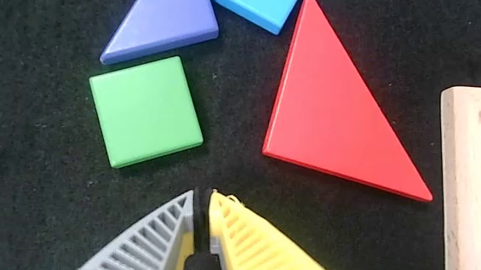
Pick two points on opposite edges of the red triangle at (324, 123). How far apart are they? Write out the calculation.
Actual size ≈ 5.2 cm
Endpoints: (271, 156), (372, 95)
Apparent size = sqrt((372 - 271)^2 + (156 - 95)^2) = 118 px
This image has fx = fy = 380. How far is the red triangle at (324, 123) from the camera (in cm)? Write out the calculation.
Depth = focal length * actual size / apparent size = 380 * 5.2 / 118 = 16.7 cm
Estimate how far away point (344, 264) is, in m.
0.159
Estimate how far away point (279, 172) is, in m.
0.165
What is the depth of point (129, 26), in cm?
16.2
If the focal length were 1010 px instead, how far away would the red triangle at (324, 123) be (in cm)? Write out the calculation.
Depth = focal length * actual size / apparent size = 1010 * 5.2 / 118 = 44.5 cm
